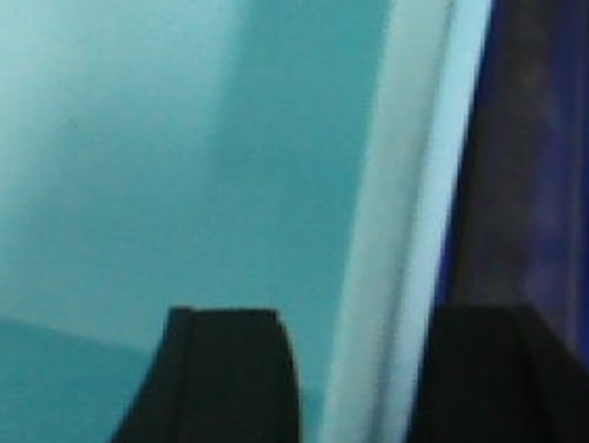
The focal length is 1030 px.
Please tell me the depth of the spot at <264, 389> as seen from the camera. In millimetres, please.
Somewhere near 99 mm.

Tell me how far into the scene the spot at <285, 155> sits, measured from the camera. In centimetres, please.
Looks like 24.2 cm.

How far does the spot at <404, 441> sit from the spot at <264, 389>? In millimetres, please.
About 15 mm, straight-line.

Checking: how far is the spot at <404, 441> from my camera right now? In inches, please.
It's about 4.0 in away.

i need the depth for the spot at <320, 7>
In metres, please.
Around 0.240 m.

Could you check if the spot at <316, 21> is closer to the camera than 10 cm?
No

